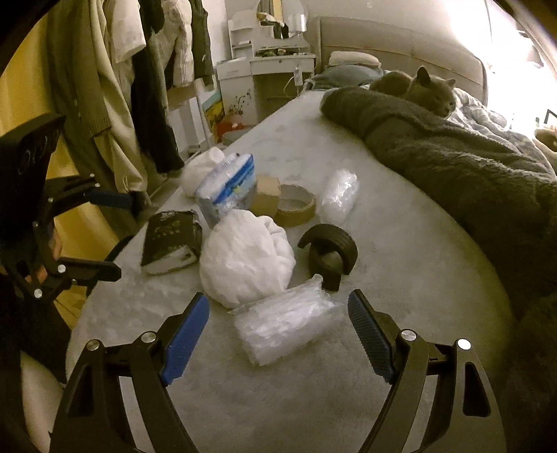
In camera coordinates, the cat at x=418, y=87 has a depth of 29 cm.
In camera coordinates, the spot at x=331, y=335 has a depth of 12 cm.
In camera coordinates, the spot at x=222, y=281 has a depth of 13 cm.
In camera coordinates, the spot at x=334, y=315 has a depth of 12 cm.
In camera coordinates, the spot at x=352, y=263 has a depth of 16 cm.
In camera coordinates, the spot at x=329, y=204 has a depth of 18 cm.
